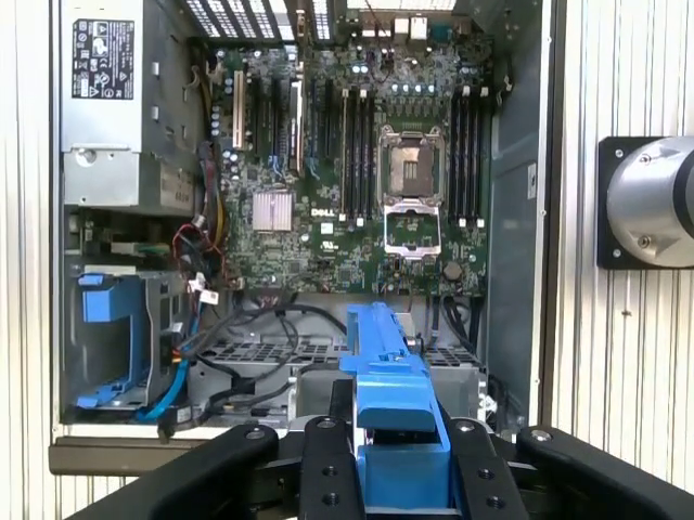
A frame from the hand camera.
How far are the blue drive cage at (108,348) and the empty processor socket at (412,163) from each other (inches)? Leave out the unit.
14.9
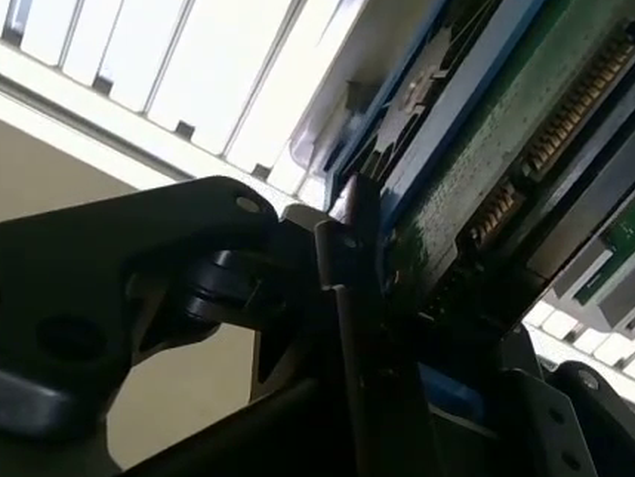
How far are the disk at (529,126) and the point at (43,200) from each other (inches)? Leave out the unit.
11.0
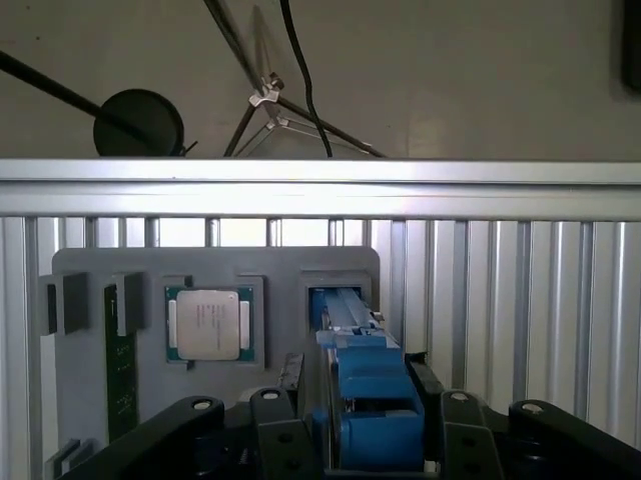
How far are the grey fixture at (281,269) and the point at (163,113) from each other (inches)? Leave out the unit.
36.3
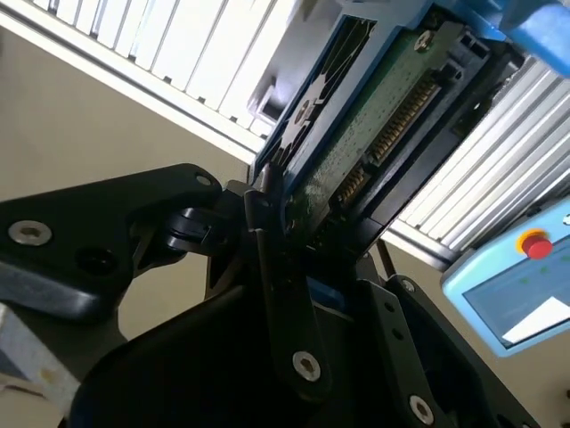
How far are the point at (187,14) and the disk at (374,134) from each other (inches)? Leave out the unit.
12.6
